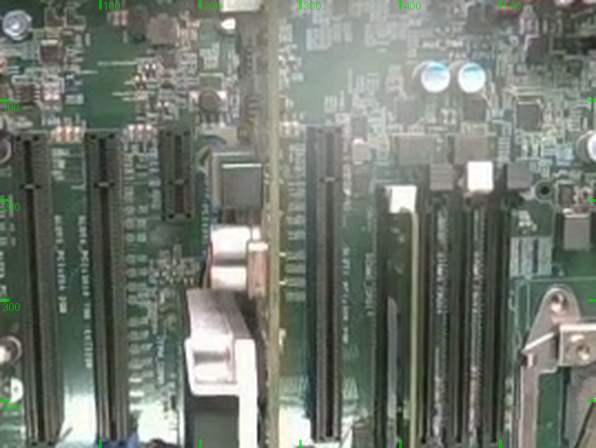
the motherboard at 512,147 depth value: 25.5 centimetres
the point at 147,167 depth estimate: 24.3 centimetres
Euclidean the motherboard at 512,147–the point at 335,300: 6.6 centimetres
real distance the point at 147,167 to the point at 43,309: 5.0 centimetres
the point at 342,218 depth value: 24.9 centimetres
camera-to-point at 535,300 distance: 26.3 centimetres
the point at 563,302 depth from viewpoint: 26.4 centimetres
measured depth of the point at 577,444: 26.9 centimetres
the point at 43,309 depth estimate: 24.0 centimetres
